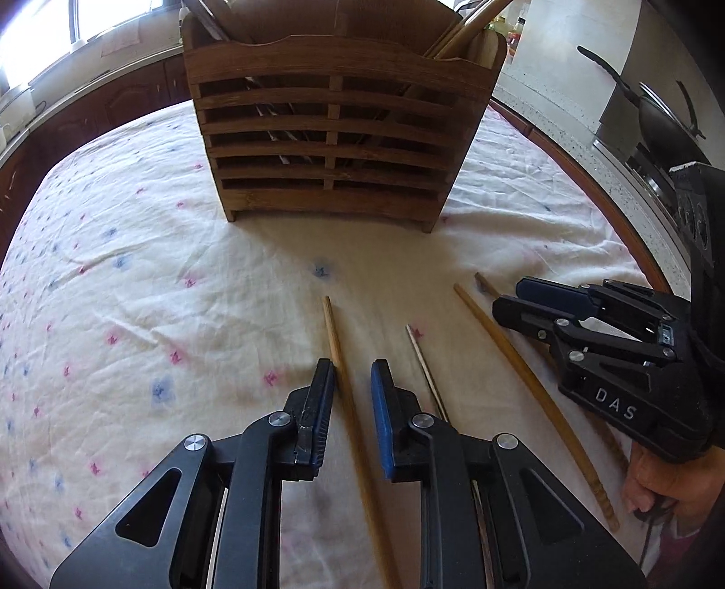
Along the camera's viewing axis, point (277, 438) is 6.9 centimeters out.
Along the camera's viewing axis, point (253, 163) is 13.7 centimeters out.
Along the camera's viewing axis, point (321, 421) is 7.8 centimeters out.
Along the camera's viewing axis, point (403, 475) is 6.4 centimeters out.
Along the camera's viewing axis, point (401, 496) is 9.9 centimeters out.
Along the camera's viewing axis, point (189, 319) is 13.1 centimeters out.
